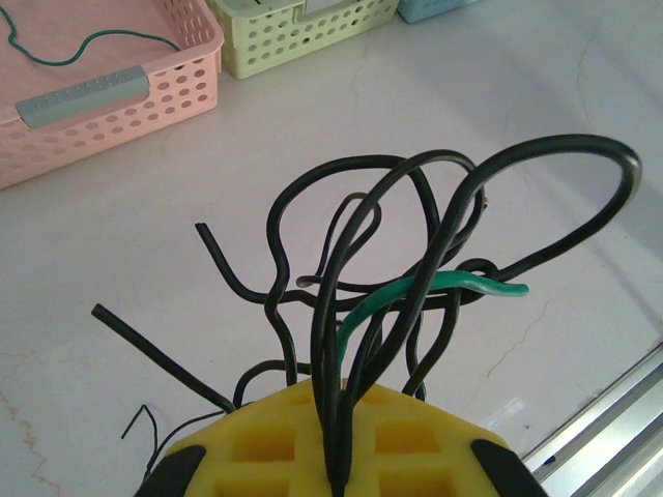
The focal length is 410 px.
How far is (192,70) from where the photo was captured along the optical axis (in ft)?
0.99

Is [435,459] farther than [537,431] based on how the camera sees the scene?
No

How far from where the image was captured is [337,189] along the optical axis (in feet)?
1.19

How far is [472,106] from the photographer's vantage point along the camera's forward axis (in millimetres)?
425

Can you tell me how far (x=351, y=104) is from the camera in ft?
1.30

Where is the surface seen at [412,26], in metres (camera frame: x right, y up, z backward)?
(0.089, 0.245, -0.447)

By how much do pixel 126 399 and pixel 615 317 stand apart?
1.366 ft

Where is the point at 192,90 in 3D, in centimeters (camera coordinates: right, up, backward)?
(-11.2, 12.6, -32.5)

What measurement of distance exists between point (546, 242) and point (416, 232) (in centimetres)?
13.1

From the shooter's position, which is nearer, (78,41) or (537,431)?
(537,431)

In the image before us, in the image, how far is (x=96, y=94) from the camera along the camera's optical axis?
26.3cm

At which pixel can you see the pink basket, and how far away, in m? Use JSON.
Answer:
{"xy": [156, 93], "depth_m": 0.302}

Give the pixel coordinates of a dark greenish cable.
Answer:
(84, 45)

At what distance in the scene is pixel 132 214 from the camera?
32.2 cm

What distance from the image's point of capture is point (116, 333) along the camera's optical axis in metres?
0.29

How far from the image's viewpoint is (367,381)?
79 mm

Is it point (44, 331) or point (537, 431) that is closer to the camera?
point (44, 331)

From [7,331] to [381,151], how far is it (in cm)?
32.8

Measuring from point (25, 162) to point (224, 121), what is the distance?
0.15 metres
